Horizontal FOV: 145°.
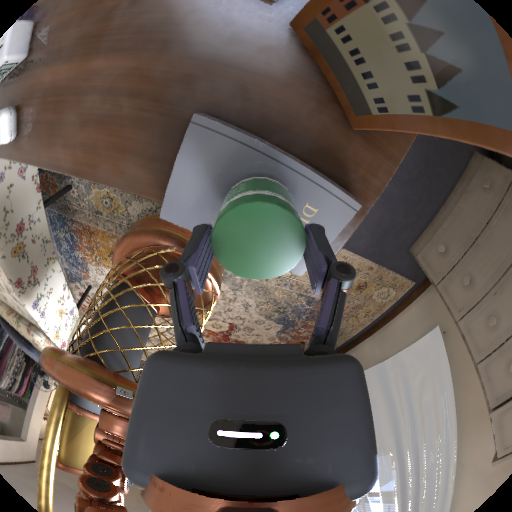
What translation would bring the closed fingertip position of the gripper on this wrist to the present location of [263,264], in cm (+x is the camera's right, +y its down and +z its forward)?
(0.4, 1.3, 1.0)

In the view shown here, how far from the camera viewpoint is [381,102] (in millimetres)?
94

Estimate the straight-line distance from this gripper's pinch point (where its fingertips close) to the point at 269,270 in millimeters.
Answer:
24

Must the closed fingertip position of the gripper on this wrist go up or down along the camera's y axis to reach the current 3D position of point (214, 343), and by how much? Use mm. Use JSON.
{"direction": "down", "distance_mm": 35}

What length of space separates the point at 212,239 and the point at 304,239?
61 millimetres

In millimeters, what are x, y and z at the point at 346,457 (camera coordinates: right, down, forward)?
(22, 49, 28)

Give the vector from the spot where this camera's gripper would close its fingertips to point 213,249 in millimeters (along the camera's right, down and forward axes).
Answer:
(-31, 2, 2)

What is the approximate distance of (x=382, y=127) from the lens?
0.372 feet

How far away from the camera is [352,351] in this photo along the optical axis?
155.6 centimetres

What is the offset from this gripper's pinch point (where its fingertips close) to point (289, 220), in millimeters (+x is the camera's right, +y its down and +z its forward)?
(19, -15, -14)

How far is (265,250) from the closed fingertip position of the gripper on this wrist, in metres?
0.006

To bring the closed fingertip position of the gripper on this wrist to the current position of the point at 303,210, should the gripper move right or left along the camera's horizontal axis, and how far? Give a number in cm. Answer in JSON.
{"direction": "right", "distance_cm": 4.3}

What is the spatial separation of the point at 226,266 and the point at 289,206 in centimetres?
6.3

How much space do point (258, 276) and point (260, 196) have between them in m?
0.062

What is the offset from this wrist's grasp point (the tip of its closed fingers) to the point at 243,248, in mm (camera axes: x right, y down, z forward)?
(-10, 2, 1)

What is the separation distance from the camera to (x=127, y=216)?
0.831 metres

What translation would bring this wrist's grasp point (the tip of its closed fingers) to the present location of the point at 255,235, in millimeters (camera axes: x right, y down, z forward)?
(-2, -7, -6)

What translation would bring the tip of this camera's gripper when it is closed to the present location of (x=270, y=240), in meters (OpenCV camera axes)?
(0.008, -0.004, -0.004)

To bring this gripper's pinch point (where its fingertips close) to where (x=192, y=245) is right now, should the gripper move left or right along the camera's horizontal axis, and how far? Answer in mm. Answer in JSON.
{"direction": "left", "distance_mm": 40}

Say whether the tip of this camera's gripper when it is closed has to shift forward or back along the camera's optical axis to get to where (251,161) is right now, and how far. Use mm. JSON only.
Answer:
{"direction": "forward", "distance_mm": 20}
